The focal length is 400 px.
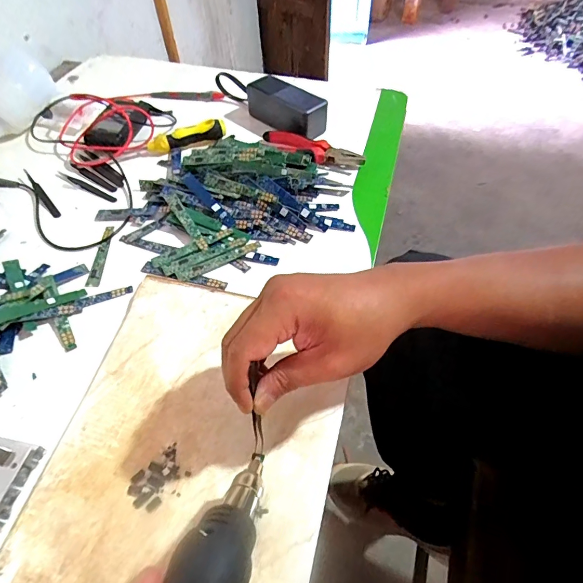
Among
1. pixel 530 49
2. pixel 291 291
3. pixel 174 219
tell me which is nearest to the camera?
pixel 291 291

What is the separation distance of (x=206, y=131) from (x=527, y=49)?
7.791 feet

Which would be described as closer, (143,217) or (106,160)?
(143,217)

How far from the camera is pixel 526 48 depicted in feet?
7.123

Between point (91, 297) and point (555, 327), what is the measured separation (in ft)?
1.423

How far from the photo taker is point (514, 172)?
5.298 ft

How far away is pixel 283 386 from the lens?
268 mm

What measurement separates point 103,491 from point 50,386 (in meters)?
0.121

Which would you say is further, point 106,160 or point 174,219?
point 106,160

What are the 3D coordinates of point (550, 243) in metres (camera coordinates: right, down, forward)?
(0.996, -0.185, 1.526)

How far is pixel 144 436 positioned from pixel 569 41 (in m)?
2.795

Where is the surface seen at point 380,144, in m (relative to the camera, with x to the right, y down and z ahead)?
(0.184, -0.305, 0.824)

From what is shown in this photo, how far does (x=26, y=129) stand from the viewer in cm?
59.2

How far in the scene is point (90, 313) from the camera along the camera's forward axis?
1.342 feet

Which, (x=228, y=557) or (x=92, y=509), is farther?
(x=92, y=509)

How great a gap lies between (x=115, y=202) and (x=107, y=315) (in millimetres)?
181

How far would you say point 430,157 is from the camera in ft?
5.508

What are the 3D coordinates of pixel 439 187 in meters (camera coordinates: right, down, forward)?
(0.600, -0.421, 1.603)

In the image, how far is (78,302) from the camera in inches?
16.40

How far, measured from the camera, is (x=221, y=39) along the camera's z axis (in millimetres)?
1404

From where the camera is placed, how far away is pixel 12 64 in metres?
0.564

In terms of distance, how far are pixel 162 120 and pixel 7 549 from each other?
58.7cm

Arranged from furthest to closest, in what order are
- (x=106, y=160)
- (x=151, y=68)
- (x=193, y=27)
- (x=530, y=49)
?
(x=530, y=49) > (x=193, y=27) > (x=151, y=68) > (x=106, y=160)
